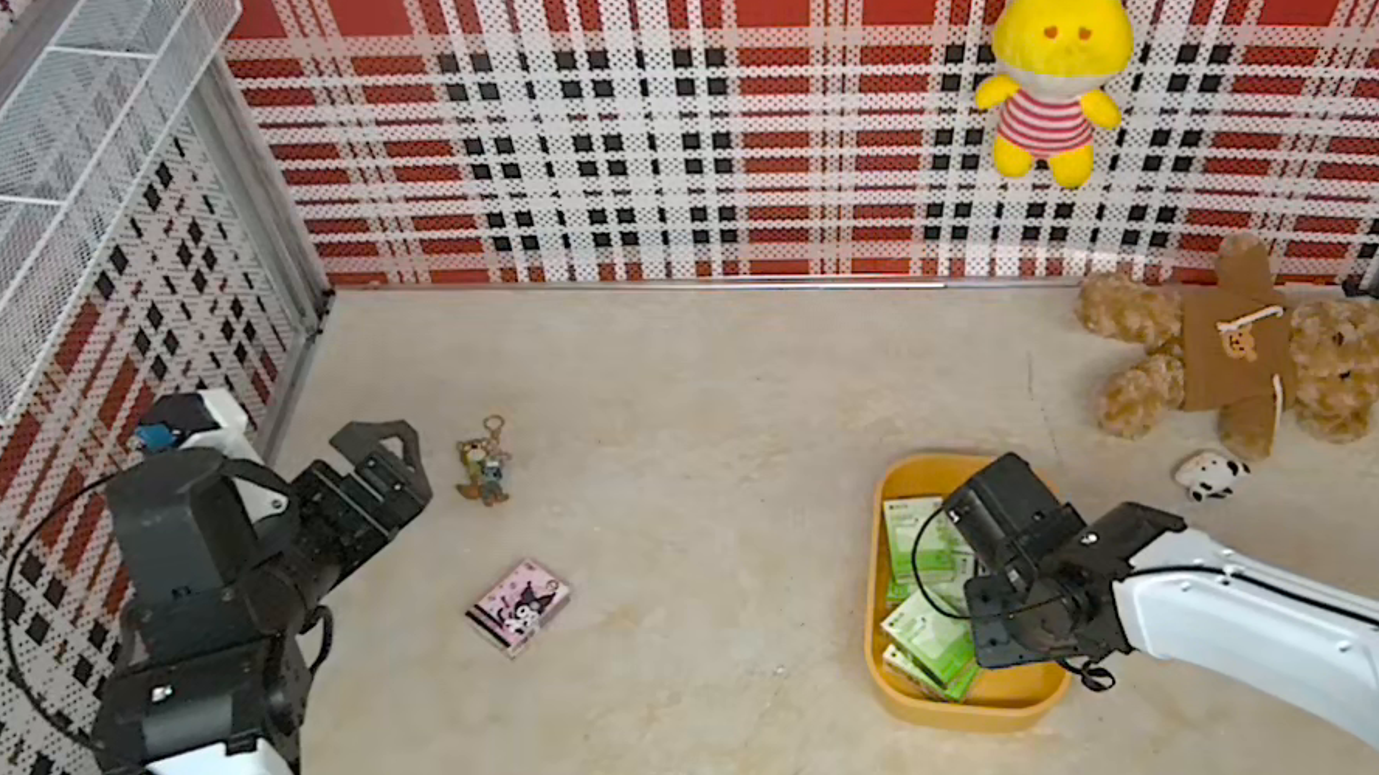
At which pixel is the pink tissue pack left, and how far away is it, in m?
(526, 599), 0.971 m
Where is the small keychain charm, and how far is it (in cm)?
(486, 476), 107.0 cm
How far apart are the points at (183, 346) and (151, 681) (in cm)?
60.4
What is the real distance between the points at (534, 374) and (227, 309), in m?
0.304
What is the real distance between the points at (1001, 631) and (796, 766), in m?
0.212
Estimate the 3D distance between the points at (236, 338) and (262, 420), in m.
0.094
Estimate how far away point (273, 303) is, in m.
1.226
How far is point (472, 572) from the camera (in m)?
1.016
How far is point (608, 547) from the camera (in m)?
1.046
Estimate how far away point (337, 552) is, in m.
0.673
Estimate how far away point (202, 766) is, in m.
0.498
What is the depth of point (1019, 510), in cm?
72.9
